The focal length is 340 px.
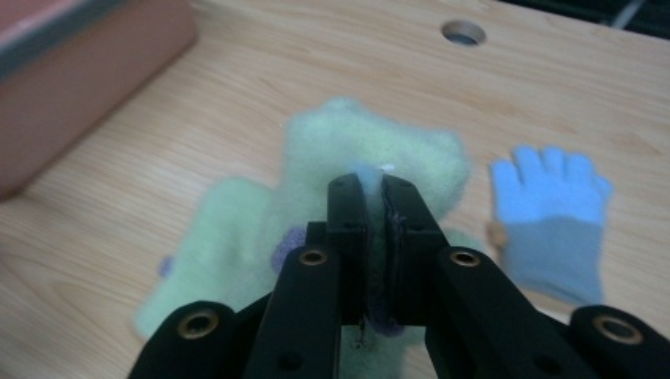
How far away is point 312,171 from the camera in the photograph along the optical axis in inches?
4.56

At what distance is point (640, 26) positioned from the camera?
1382 mm

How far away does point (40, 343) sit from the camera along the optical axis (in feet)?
0.648

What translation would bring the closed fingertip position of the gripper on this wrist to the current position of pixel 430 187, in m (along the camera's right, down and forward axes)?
(0.028, -0.007, 0.019)

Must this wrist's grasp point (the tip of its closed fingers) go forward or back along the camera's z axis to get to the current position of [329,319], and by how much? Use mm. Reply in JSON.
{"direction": "back", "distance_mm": 58}

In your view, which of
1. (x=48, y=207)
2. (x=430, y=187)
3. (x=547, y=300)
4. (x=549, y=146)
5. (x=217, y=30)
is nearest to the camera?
(x=430, y=187)

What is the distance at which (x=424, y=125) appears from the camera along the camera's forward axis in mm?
300

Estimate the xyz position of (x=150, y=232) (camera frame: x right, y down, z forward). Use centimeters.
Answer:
(-12.7, 3.0, 23.7)

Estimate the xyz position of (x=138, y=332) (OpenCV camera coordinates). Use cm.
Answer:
(-11.6, 8.5, 20.2)

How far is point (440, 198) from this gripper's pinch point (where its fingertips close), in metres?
0.038

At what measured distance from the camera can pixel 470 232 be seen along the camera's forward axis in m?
0.245

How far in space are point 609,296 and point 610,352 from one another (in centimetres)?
22.8

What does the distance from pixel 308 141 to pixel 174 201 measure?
17.7 centimetres

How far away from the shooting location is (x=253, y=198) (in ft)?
0.738

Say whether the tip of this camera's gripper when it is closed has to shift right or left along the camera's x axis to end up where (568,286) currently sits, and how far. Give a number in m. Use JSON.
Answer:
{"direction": "right", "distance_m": 0.134}

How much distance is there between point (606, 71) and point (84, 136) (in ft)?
1.627

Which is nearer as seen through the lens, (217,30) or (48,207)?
(48,207)

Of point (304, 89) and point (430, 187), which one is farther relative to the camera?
point (304, 89)

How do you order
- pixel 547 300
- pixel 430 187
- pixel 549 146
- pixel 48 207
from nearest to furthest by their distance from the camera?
pixel 430 187
pixel 547 300
pixel 48 207
pixel 549 146

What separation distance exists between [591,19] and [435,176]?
1.859m

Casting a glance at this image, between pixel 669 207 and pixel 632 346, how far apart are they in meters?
0.300

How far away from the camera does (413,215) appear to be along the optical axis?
0.267 feet

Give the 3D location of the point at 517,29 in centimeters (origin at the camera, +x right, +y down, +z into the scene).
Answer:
(20.8, -18.2, 38.8)

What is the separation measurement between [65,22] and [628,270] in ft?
1.357

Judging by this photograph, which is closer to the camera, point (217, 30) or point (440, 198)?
point (440, 198)

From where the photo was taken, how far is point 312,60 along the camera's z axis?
345 mm

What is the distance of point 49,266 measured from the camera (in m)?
0.222
